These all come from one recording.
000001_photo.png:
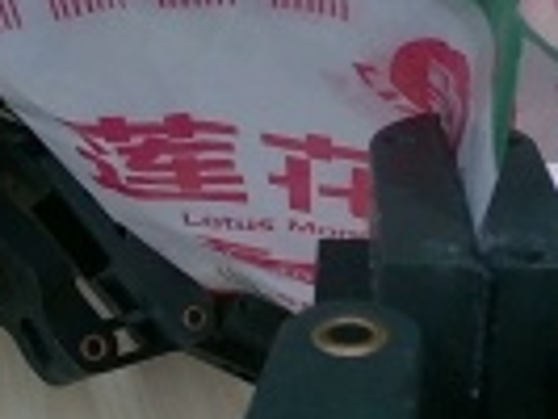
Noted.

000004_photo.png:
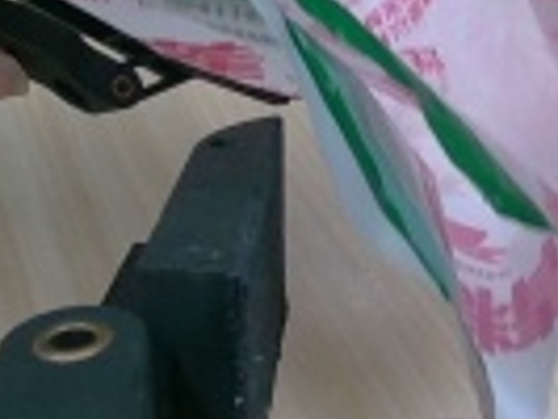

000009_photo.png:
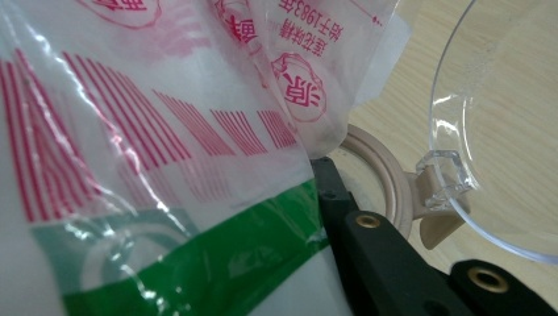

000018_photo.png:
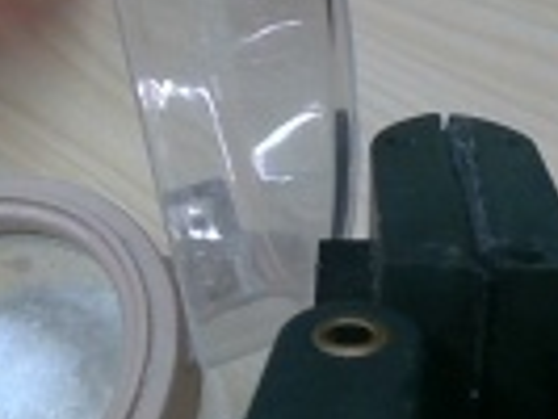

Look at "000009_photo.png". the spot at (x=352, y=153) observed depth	11.8 cm
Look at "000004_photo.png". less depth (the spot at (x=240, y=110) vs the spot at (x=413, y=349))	the spot at (x=413, y=349)
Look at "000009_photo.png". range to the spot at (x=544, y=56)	27.1 cm
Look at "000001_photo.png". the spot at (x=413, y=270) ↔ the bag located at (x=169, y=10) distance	5.1 cm
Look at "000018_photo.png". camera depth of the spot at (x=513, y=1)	31.6 cm
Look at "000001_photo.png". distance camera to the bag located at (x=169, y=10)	11.3 cm
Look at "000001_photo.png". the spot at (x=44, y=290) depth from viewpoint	18.2 cm
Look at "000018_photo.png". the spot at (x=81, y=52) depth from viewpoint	33.4 cm
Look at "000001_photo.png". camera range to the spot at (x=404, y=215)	8.8 cm
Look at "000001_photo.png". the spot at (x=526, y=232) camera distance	8.5 cm
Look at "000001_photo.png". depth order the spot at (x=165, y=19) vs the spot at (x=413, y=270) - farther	the spot at (x=165, y=19)
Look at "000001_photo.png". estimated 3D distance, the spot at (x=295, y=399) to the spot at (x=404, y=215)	2.7 cm
